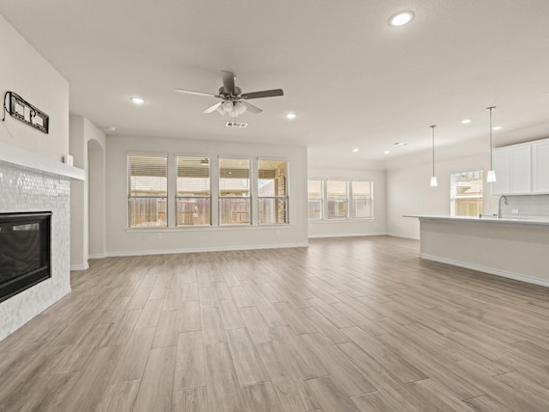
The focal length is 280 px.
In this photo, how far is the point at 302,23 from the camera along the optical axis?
258 centimetres

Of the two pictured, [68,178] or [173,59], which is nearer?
[173,59]

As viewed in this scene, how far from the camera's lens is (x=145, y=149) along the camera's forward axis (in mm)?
6724

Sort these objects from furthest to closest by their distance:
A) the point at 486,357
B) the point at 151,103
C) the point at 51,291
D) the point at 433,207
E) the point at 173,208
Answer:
the point at 433,207 > the point at 173,208 > the point at 151,103 > the point at 51,291 > the point at 486,357

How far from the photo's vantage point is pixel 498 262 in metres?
4.65

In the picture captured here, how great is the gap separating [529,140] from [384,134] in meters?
3.16

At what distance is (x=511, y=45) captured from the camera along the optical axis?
117 inches

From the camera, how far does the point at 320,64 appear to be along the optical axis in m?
3.32

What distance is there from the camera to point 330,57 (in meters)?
3.17

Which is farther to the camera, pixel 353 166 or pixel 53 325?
pixel 353 166

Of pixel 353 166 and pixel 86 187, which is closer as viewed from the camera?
pixel 86 187

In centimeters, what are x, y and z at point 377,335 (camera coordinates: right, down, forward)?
(91, 114, 248)

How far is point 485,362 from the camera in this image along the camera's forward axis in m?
2.05

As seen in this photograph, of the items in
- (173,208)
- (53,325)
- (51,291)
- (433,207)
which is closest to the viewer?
(53,325)

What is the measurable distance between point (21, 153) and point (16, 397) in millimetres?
1913

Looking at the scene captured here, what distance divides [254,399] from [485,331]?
2223 mm

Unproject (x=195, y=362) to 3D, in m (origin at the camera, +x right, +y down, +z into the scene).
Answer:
(-0.59, 1.16, 2.06)

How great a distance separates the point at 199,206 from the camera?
7.13 metres

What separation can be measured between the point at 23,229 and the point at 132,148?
4.23m

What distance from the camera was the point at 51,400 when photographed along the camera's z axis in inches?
64.3

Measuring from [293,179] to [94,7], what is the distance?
19.7 feet

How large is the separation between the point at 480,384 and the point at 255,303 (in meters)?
2.16

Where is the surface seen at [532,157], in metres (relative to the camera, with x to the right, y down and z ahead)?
(5.49, -1.03, 6.04)
